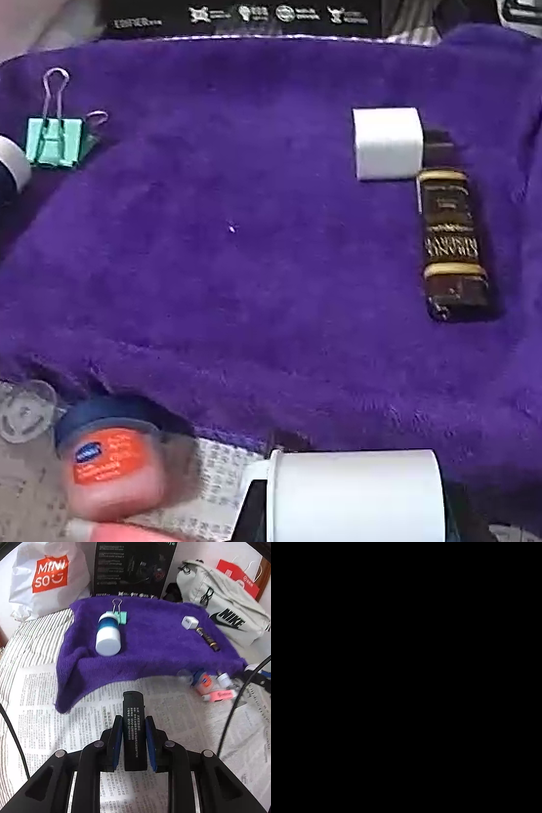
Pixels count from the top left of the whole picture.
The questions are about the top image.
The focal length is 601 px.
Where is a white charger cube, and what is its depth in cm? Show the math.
Position in the image: (387, 145)
Opposite edges: (355, 146), (423, 143)
Size in the image = √((423 - 355)² + (146 - 143)²) = 68 px
True size ≈ 2.9 cm
Distance = focal length × true size / size in the image = 601 × 2.9 / 68 = 25.6 cm
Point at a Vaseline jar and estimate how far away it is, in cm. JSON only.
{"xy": [116, 460], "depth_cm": 17.1}
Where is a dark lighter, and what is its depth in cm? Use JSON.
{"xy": [453, 255], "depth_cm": 22.0}
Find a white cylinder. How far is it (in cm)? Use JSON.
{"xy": [357, 519], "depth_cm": 10.1}
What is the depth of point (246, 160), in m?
0.275
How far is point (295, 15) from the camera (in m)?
0.355
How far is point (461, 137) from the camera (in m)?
0.273
